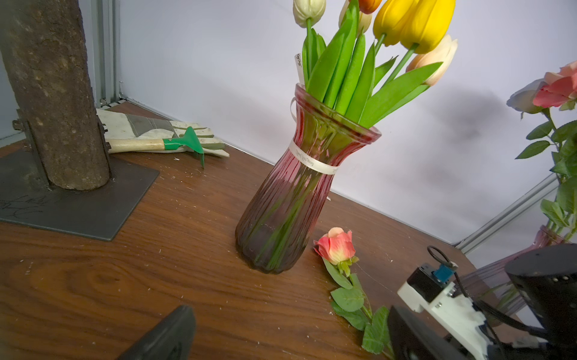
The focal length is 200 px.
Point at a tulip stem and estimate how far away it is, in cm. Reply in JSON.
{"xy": [415, 45], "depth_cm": 17.7}
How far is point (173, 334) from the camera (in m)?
0.073
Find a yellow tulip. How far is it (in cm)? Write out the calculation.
Pixel: (425, 29)
Opposite edges: (412, 13), (445, 33)
Apparent span = sqrt((445 - 412)^2 + (33 - 13)^2) = 39 px
True span: about 3.1 cm
Depth = focal length * true span / apparent span = 200 * 3.1 / 39 = 15.9 cm
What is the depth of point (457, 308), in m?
0.232
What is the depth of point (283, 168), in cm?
23.3
